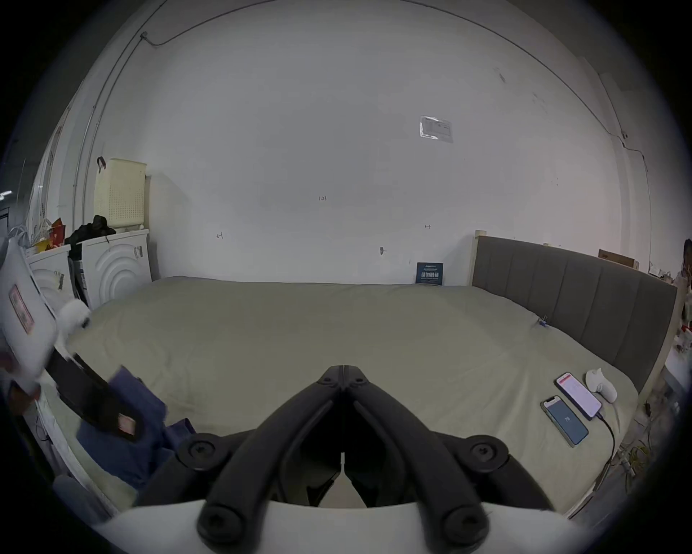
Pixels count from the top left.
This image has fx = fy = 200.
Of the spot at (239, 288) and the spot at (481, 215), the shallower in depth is the spot at (239, 288).
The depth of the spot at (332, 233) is 43.1in.
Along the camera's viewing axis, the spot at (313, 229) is 42.8in out.
